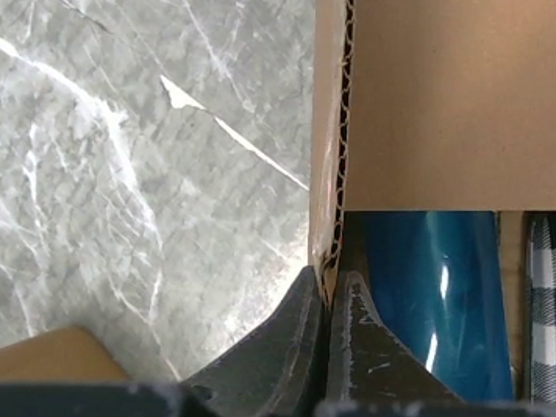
**Question:** Please report the distance between the lens and the spot at (38, 264).
**Answer:** about 35.8 centimetres

**Question:** How far does the camera sit from the spot at (69, 186)?
**Answer:** about 35.2 centimetres

**Question:** Say whether the spot at (403, 238) sits closer to the lens than the spot at (186, 203) does. (yes/no)
**Answer:** yes

**Question:** depth check: the spot at (550, 267) vs the spot at (21, 36), which is farther
**Answer:** the spot at (21, 36)

**Question:** What's the depth to the spot at (172, 77)?
**Answer:** about 33.6 centimetres

